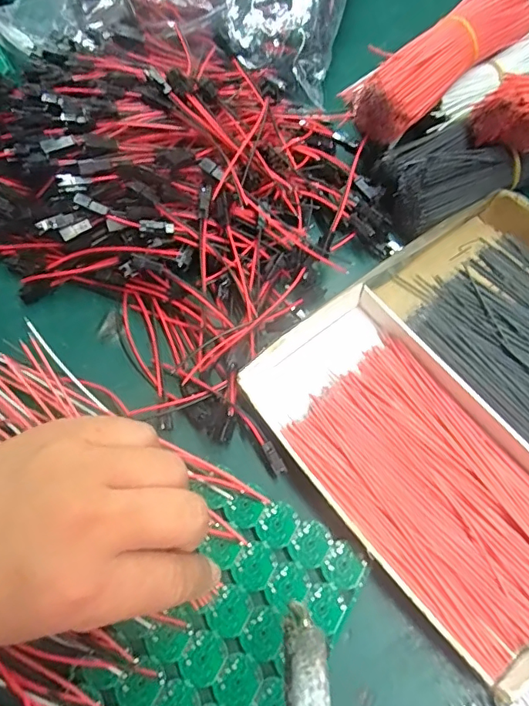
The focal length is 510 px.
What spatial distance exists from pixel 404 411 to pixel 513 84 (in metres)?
0.192

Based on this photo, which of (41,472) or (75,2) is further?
(75,2)

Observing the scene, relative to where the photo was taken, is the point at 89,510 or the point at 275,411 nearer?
the point at 89,510

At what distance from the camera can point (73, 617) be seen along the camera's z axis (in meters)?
0.170

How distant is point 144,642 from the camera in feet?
0.752

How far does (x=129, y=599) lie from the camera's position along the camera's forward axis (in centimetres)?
17.9

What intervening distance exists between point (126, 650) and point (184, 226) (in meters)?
0.214

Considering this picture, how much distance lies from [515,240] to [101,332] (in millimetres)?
258

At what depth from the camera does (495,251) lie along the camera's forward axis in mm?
307

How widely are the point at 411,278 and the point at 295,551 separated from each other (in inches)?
6.58

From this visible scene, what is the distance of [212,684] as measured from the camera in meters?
0.222

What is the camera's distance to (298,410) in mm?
270

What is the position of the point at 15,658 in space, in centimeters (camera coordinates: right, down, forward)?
(-10.8, 13.2, 22.2)

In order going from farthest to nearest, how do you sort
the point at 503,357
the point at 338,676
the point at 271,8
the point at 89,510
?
1. the point at 271,8
2. the point at 503,357
3. the point at 338,676
4. the point at 89,510

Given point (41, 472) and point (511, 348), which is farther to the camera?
point (511, 348)

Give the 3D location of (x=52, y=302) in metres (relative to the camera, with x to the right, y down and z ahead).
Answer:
(-0.128, -0.030, 0.312)

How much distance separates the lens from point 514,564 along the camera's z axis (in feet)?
0.776

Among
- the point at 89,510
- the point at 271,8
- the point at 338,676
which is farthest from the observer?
the point at 271,8

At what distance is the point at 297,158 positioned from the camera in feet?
1.057

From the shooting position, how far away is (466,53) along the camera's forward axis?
0.312 meters

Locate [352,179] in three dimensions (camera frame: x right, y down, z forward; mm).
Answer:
(56, -110, 319)

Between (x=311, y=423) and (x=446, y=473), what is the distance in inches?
2.86

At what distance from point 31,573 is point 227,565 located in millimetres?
101
